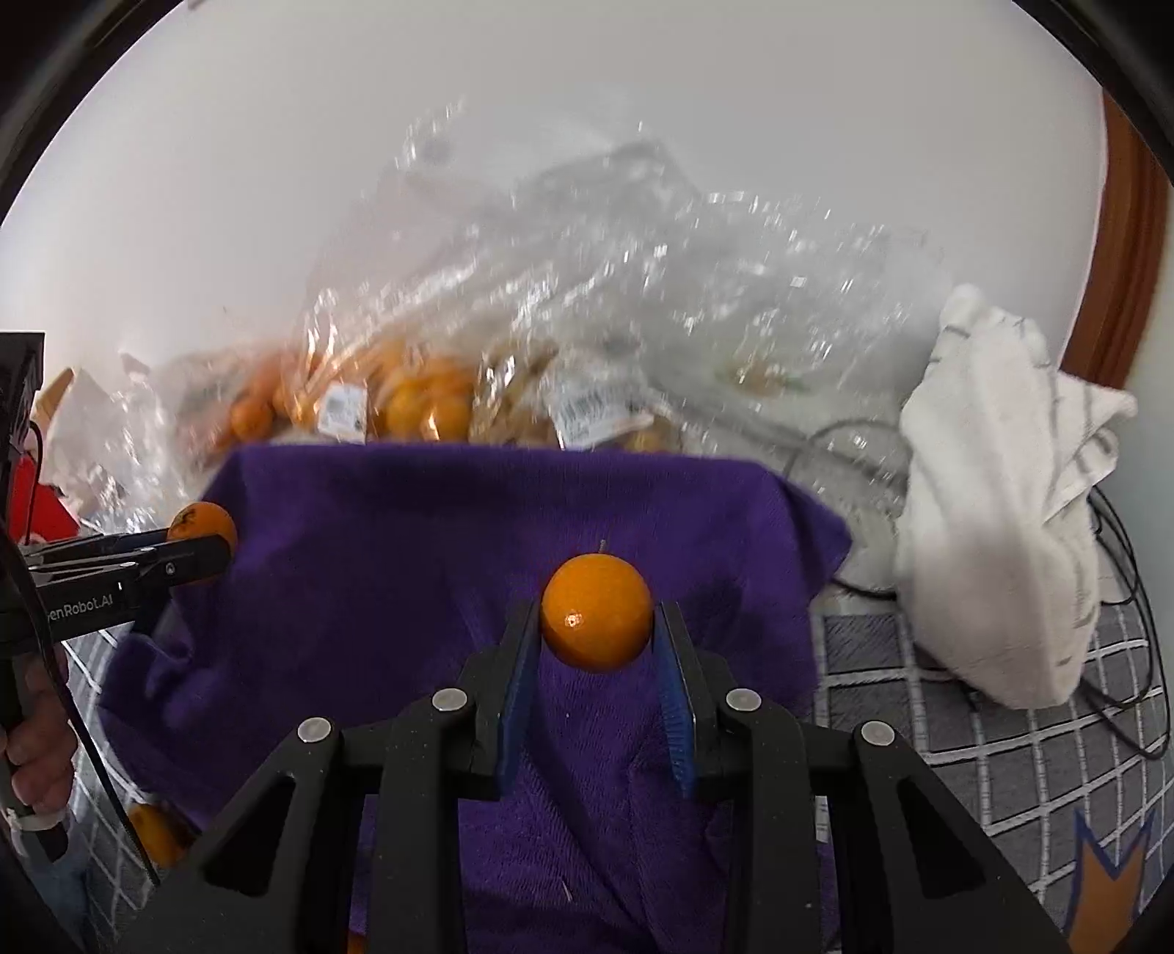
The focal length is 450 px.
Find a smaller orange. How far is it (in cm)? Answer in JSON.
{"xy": [596, 604], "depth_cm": 11.1}
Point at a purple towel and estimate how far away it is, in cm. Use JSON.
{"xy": [381, 564], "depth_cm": 21.0}
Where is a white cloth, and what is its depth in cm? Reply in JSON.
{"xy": [960, 558], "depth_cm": 14.2}
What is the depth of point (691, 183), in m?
0.242
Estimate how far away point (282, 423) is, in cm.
32.1
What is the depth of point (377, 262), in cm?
26.9
